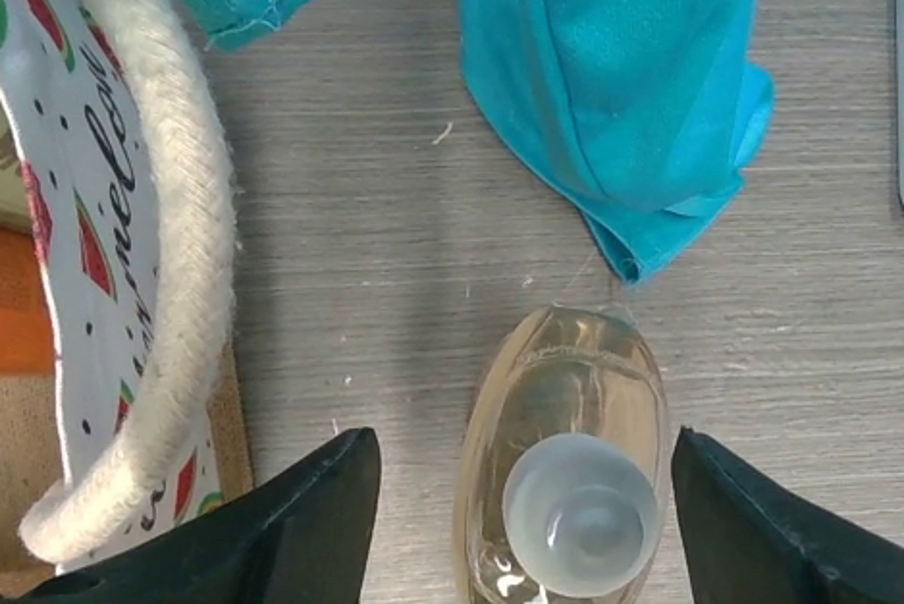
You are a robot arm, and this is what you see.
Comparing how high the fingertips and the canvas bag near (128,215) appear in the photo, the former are lower.
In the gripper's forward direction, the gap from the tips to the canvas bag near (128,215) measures 3.9 inches.
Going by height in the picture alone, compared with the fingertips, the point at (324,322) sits higher.
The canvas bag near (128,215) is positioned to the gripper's left.
